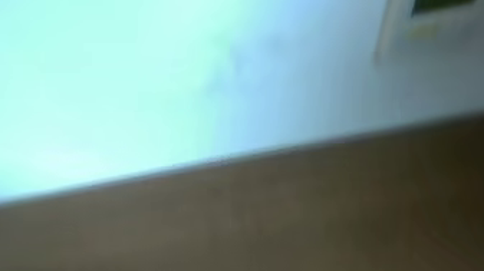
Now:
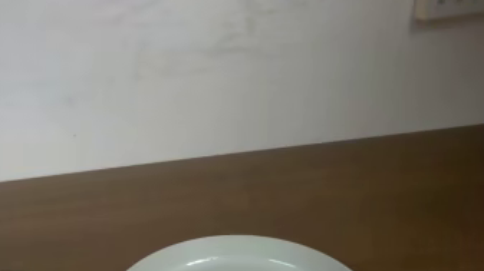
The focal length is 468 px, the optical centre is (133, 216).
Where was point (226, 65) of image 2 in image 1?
[215, 99]
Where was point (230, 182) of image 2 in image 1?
[221, 201]
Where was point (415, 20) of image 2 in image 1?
[378, 56]
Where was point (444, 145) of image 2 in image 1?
[392, 152]
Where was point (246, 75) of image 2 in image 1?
[232, 105]
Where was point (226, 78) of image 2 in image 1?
[215, 108]
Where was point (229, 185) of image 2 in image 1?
[220, 204]
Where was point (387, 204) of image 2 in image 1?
[340, 228]
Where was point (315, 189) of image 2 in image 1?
[287, 211]
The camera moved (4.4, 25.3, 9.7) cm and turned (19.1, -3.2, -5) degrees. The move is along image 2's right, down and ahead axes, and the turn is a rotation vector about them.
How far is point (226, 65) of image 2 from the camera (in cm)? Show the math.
Match in image 1: (215, 99)
Lens distortion: small
With the camera's turn undone = (215, 99) rotated by (-19.1, 3.2, 5) degrees = (243, 266)
Disparity in y = 266 - 65 = 201 px
Pixels from centre = 266 - 216 = 50 px
Depth = (focal length * move down - pixels from centre * move ahead) / disparity = (468 * 25.3 - 50 * 9.7) / 201 = (11840.4 - 485) / 201 = 11355.4 / 201 = 56.5 cm
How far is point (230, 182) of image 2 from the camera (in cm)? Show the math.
Match in image 1: (221, 201)
Lens distortion: small
With the camera's turn undone = (221, 201) rotated by (-19.1, 3.2, 5) degrees = (248, 372)
Disparity in y = 372 - 182 = 190 px
Pixels from centre = 372 - 216 = 156 px
Depth = (focal length * move down - pixels from centre * move ahead) / disparity = (468 * 25.3 - 156 * 9.7) / 190 = (11840.4 - 1513.2) / 190 = 10327.2 / 190 = 54.4 cm
